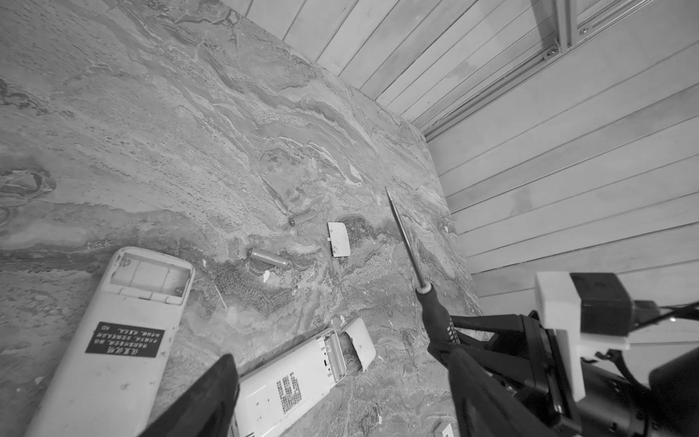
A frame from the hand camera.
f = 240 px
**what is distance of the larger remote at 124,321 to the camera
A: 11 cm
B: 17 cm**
B

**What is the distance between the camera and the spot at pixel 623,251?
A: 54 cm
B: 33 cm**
A

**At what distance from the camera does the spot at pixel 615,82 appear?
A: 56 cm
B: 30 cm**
A

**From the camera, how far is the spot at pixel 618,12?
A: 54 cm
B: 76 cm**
A

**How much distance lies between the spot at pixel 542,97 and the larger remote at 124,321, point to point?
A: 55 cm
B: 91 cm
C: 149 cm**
B

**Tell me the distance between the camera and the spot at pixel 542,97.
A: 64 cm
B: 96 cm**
A

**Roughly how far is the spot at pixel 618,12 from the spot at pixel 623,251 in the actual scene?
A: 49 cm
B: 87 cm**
A

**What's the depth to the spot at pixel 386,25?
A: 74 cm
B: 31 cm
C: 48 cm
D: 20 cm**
C

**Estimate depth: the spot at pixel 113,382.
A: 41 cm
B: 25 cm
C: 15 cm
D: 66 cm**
C

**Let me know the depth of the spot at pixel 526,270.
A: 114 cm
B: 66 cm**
B

